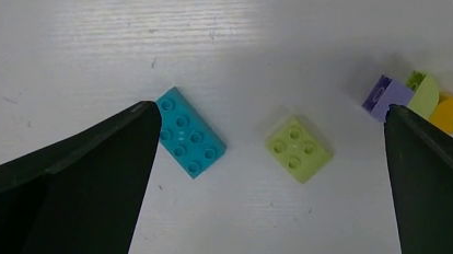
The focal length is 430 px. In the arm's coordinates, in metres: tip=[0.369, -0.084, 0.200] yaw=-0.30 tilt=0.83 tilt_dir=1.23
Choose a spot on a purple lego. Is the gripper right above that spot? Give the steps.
Purple lego: at (386, 94)
Going straight down, the gripper lands at: (265, 73)
Gap right in the picture ~ 0.088 m
Gap up in the picture ~ -0.013 m
Picture right, in the arm's axes = (cos(yaw), sin(yaw)) = (cos(-0.30), sin(-0.30)) = (0.955, -0.296)
Picture up, in the arm's axes = (-sin(yaw), cos(yaw)) = (0.296, 0.955)
Move = gap right * picture right + gap up * picture up = 0.088 * (0.955, -0.296) + (-0.013) * (0.296, 0.955) = (0.080, -0.038) m
Goal = tip + move = (0.369, -0.084) + (0.080, -0.038) = (0.449, -0.122) m
Length of the move = sqrt(0.080**2 + (-0.038)**2) = 0.089 m
Lined up (within 0.02 m)? 0.089 >= 0.02, so no
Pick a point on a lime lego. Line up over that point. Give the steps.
Lime lego: at (299, 148)
Going straight down, the gripper lands at: (265, 73)
Gap right in the picture ~ 0.026 m
Gap up in the picture ~ -0.055 m
Picture right, in the arm's axes = (cos(yaw), sin(yaw)) = (cos(-0.30), sin(-0.30)) = (0.955, -0.296)
Picture up, in the arm's axes = (-sin(yaw), cos(yaw)) = (0.296, 0.955)
Move = gap right * picture right + gap up * picture up = 0.026 * (0.955, -0.296) + (-0.055) * (0.296, 0.955) = (0.009, -0.060) m
Goal = tip + move = (0.369, -0.084) + (0.009, -0.060) = (0.378, -0.144) m
Length of the move = sqrt(0.009**2 + (-0.060)**2) = 0.061 m
Already lined up (within 0.02 m)? 0.061 >= 0.02, so no
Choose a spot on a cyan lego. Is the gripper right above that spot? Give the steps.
Cyan lego: at (192, 131)
Going straight down, the gripper lands at: (265, 73)
Gap right in the picture ~ -0.054 m
Gap up in the picture ~ -0.043 m
Picture right, in the arm's axes = (cos(yaw), sin(yaw)) = (cos(-0.30), sin(-0.30)) = (0.955, -0.296)
Picture up, in the arm's axes = (-sin(yaw), cos(yaw)) = (0.296, 0.955)
Move = gap right * picture right + gap up * picture up = -0.054 * (0.955, -0.296) + (-0.043) * (0.296, 0.955) = (-0.064, -0.025) m
Goal = tip + move = (0.369, -0.084) + (-0.064, -0.025) = (0.305, -0.109) m
Length of the move = sqrt((-0.064)**2 + (-0.025)**2) = 0.069 m
Lined up (within 0.02 m)? 0.069 >= 0.02, so no
